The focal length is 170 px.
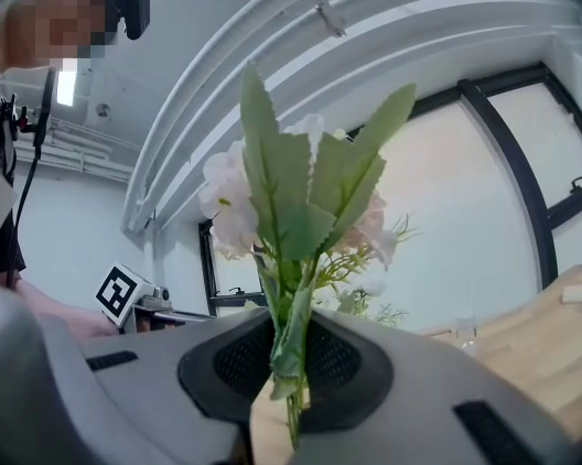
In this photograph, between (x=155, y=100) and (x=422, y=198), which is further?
(x=155, y=100)

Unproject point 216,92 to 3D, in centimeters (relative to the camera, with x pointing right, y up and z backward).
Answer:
(-40.0, 76.3, -68.9)

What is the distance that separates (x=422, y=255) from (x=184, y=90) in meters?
1.51

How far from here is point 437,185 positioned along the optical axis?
70.8 centimetres

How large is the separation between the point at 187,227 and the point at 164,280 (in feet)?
2.97

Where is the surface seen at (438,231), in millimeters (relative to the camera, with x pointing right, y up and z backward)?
(762, -2, -705)

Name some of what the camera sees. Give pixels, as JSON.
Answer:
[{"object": "green stems", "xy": [291, 363]}, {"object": "leaves", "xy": [300, 192]}]

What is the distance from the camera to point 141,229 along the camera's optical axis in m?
1.87

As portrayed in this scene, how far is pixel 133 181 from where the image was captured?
1070 millimetres

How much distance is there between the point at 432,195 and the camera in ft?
2.37

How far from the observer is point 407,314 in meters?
0.76

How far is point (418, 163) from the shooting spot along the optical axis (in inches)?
30.00

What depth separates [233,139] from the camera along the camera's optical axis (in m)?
1.07

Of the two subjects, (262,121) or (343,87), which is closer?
(262,121)

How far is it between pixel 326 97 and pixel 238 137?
65.6cm

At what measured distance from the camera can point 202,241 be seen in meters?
1.79

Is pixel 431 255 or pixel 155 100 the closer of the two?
pixel 431 255

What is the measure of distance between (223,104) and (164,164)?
725 mm
